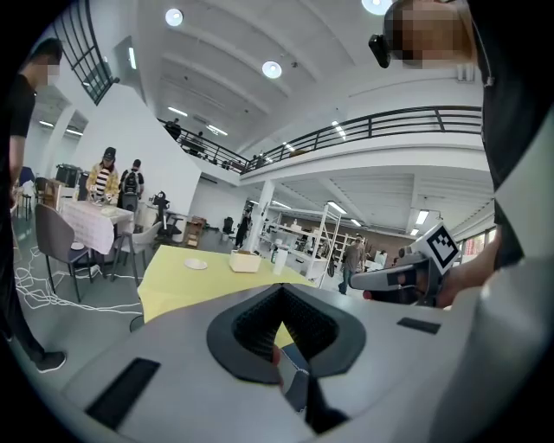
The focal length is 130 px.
Looking from the camera, how much further away is point (302, 232) than point (298, 277), in cm? Digits only.
Answer: 141
How far from the camera would you say point (358, 231) is, in cm? Digits only.
Answer: 627
Identify the one closer to the camera: point (182, 279) or point (373, 197).
Answer: point (182, 279)
Distance of point (351, 156) from camera < 280 centimeters?
Answer: yes
what depth is point (344, 172) at
Measure in cm. Digits only.
Answer: 215
What's the straight distance from point (351, 156) over to point (298, 277), in cm? Digits only.
Answer: 209
how far between point (344, 172) and point (182, 279)
Measure in cm. Digits only.
Answer: 260
